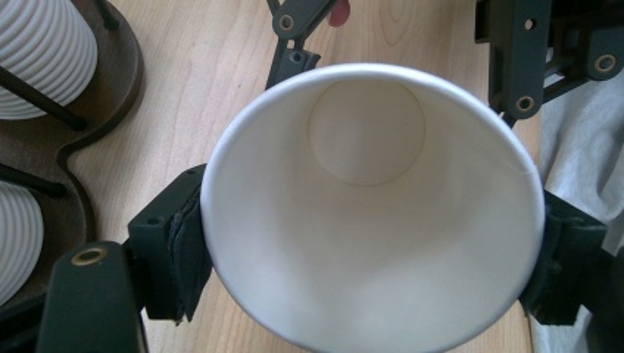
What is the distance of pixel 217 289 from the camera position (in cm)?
17.6

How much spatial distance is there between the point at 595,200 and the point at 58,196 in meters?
0.32

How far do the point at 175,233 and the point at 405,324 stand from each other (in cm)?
6.2

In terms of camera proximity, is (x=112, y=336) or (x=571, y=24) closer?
(x=112, y=336)

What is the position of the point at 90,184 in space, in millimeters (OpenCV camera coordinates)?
(-124, 5, 178)

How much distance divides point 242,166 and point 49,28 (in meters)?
0.14

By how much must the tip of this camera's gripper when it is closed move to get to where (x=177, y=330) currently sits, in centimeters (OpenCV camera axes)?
(-8.2, 7.6, 5.6)

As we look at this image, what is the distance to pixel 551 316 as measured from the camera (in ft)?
0.23

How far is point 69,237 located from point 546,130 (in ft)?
1.06

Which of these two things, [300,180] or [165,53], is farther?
[165,53]

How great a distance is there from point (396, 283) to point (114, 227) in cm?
15.7

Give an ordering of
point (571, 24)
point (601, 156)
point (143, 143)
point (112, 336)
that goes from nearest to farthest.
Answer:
1. point (112, 336)
2. point (571, 24)
3. point (143, 143)
4. point (601, 156)

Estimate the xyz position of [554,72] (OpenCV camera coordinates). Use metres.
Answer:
(0.076, -0.032, 0.098)

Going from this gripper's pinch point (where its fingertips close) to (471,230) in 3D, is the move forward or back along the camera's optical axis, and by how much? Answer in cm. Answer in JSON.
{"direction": "back", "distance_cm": 2.9}

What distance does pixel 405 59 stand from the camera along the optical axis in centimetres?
23.0

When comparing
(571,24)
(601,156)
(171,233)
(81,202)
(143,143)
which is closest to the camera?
(171,233)

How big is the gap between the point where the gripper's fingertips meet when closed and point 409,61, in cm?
16.1

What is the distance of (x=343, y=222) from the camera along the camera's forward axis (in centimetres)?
11.7

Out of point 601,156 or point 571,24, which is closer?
point 571,24

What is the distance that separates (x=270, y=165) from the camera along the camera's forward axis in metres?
0.10

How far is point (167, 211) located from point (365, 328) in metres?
0.06

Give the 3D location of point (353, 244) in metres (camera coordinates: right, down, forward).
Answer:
(0.015, 0.023, 0.107)

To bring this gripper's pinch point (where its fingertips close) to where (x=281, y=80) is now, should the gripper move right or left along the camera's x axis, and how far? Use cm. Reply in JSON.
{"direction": "left", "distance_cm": 2.1}

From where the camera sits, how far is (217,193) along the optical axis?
0.07 m

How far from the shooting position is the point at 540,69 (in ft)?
0.30

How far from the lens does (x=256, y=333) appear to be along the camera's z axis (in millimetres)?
175

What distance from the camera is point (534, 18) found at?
8.7 centimetres
